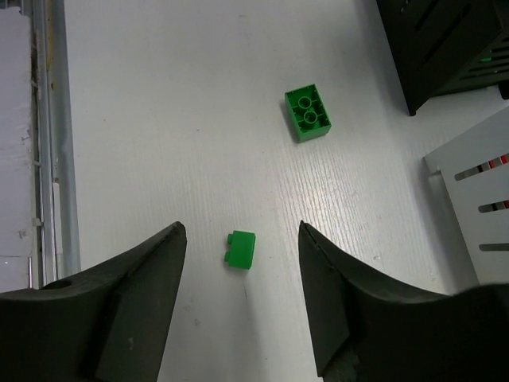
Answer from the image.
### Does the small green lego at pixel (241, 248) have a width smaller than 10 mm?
nope

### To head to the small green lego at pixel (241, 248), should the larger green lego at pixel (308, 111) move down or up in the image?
down

